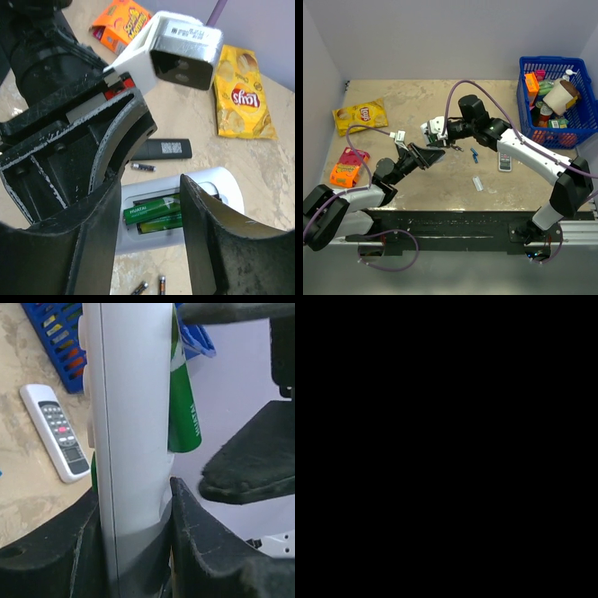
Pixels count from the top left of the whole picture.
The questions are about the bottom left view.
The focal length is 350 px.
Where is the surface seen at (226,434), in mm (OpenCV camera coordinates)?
(171, -36, 755)

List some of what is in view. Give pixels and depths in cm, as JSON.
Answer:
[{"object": "remote", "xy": [130, 389], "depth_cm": 7.5}]

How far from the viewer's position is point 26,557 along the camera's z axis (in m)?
0.070

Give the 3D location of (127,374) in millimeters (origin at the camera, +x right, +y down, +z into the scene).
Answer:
(-4, -16, 73)

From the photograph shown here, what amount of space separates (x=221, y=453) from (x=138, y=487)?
0.085 feet

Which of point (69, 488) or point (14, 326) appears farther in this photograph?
point (14, 326)

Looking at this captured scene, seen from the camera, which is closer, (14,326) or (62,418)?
(62,418)

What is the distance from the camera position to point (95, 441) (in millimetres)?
85

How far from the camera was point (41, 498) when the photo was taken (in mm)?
390

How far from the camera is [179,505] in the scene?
110 mm

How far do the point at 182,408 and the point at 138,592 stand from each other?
5.5 cm

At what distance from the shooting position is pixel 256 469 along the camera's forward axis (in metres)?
0.086

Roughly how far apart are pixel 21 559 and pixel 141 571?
43 millimetres

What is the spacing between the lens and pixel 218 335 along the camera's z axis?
2.346ft

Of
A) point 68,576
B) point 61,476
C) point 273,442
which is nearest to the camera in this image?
point 68,576

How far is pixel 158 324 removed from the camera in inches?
2.78

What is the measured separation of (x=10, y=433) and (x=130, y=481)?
341 millimetres

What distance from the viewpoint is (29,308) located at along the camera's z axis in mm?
529
